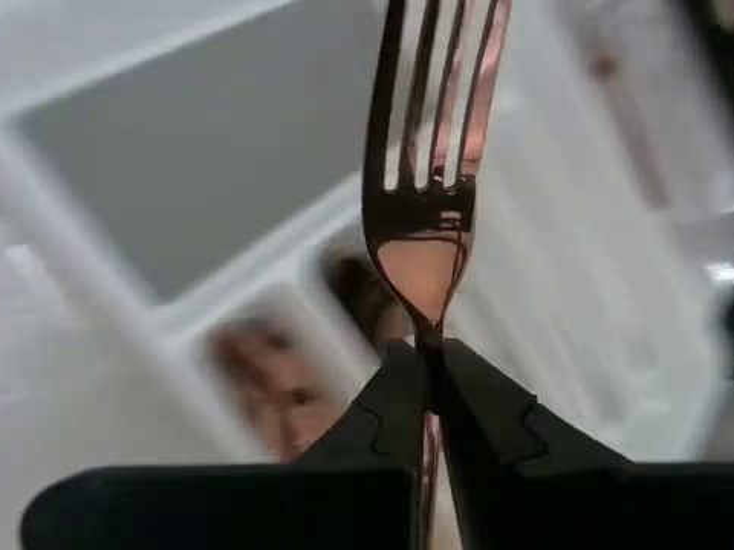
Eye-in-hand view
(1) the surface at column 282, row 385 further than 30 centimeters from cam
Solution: No
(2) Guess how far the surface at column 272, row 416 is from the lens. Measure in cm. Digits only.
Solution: 21
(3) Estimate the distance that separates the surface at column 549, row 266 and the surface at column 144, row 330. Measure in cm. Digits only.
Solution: 26
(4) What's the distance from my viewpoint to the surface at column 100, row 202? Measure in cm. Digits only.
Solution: 21
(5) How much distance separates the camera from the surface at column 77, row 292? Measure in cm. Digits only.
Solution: 20
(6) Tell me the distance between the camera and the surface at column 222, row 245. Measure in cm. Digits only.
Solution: 23
